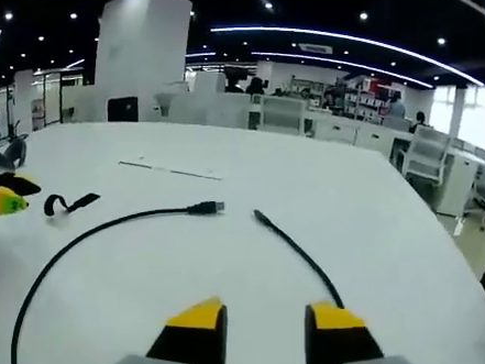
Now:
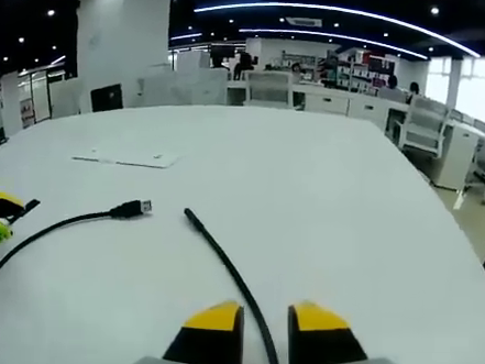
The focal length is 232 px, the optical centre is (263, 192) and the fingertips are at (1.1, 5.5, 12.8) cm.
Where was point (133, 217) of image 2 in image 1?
[208, 214]
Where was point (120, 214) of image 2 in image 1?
[197, 212]
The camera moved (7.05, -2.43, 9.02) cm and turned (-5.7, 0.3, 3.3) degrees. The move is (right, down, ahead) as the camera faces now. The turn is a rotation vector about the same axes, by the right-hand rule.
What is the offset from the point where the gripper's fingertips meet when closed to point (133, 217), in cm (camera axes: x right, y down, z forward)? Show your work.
Match in image 1: (208, 214)
Lens distortion: too large to triangulate
Depth ~ 23.9 cm
Right of the camera ~ -15.1 cm
Down from the camera ~ 2.8 cm
Offset = (right, down, depth) - fingertips = (-15.1, 2.8, 23.9) - (1.1, 5.5, 12.8) = (-16.2, -2.7, 11.1) cm
Between the fingers? no
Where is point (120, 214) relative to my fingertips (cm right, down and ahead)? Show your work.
Match in image 1: (197, 212)
Lens distortion: too large to triangulate
Depth ~ 23.0 cm
Right of the camera ~ -16.4 cm
Down from the camera ~ 2.5 cm
Offset = (right, down, depth) - fingertips = (-16.4, 2.5, 23.0) - (1.1, 5.5, 12.8) = (-17.5, -3.0, 10.2) cm
Between the fingers? no
